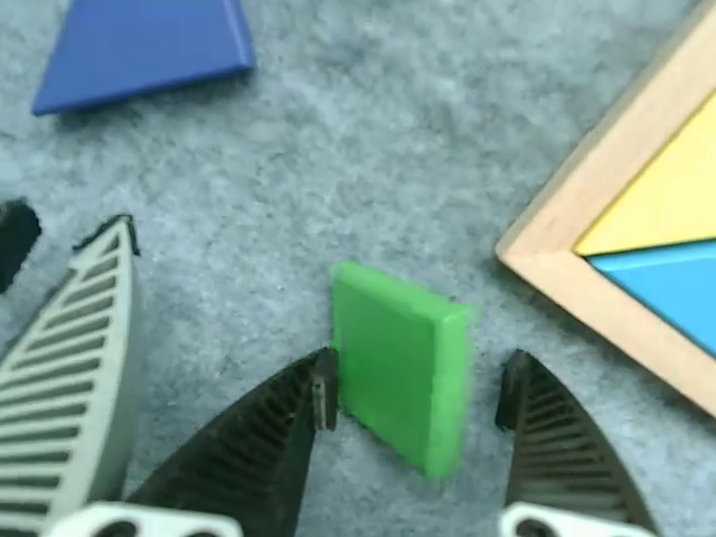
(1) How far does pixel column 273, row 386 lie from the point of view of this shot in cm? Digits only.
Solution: 10.6
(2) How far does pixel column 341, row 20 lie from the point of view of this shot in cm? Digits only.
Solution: 9.8
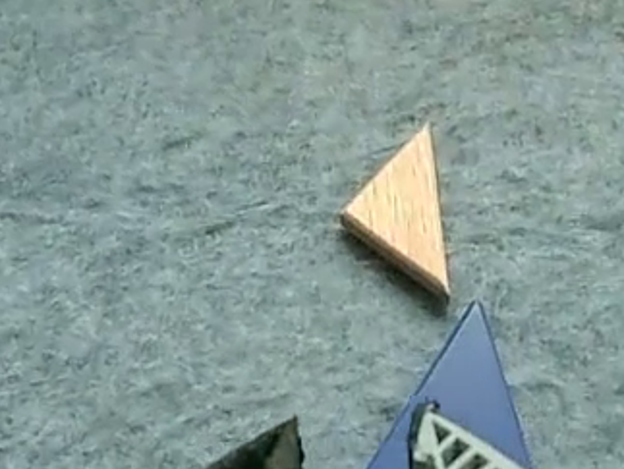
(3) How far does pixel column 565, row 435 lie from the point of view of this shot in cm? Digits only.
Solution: 19.0
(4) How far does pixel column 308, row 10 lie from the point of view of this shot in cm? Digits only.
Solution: 25.0
